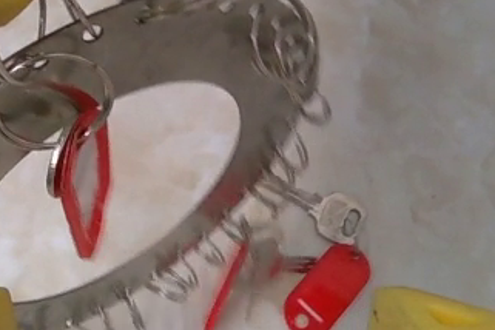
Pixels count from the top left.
Question: From the middle of the image, which direction, right or left, should a sideways sweep go so that it meets the red tag at pixel 327,292 on its way to the border?
Answer: right

Question: Seen from the wrist camera, if a straight sideways move brings the gripper against the red tag at pixel 327,292, which side of the red tag at pixel 327,292, left or right, gets touched?
Answer: left

Question: Once the picture is rotated 180 degrees, which would have the larger top-origin y pixel value, the red tag at pixel 327,292 or the keys at pixel 335,215?
Answer: the keys

